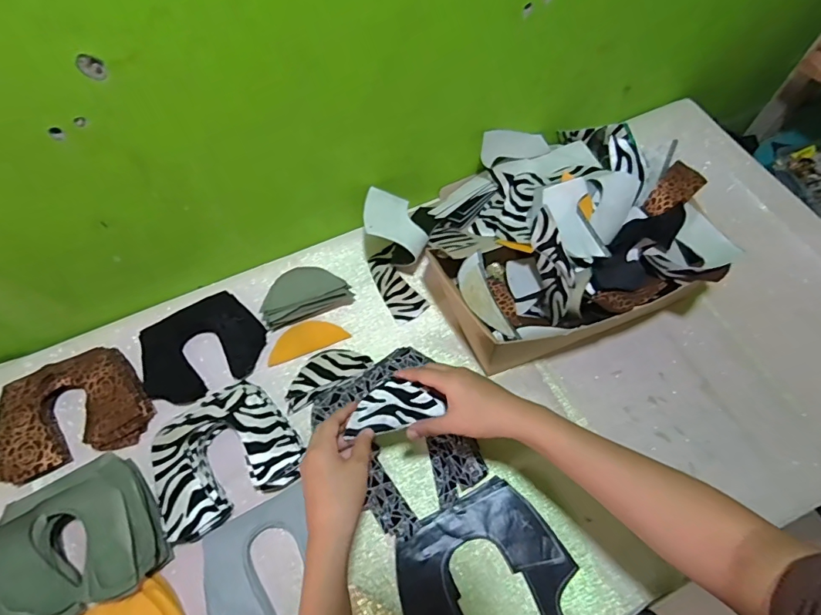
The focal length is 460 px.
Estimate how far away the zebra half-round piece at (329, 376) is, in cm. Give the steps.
Edges: (287, 410), (372, 359)
Actual size: about 13.1 cm
Size in pixels = sqrt((372 - 287)^2 + (410 - 359)^2) = 99 px
Depth = focal length * actual size / size in pixels = 460 * 13.1 / 99 = 60.9 cm
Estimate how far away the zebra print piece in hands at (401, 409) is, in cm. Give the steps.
Edges: (343, 435), (446, 399)
Actual size: about 11.5 cm
Size in pixels = sqrt((446 - 343)^2 + (435 - 399)^2) = 109 px
Depth = focal length * actual size / size in pixels = 460 * 11.5 / 109 = 48.5 cm
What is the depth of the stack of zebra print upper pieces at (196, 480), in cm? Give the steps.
Edges: (161, 519), (300, 436)
Actual size: about 19.3 cm
Size in pixels = sqrt((300 - 161)^2 + (519 - 436)^2) = 162 px
Depth = focal length * actual size / size in pixels = 460 * 19.3 / 162 = 54.8 cm
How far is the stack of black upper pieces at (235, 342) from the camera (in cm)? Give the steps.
Edges: (143, 386), (265, 328)
Actual size: about 18.4 cm
Size in pixels = sqrt((265 - 143)^2 + (386 - 328)^2) = 135 px
Depth = focal length * actual size / size in pixels = 460 * 18.4 / 135 = 62.7 cm
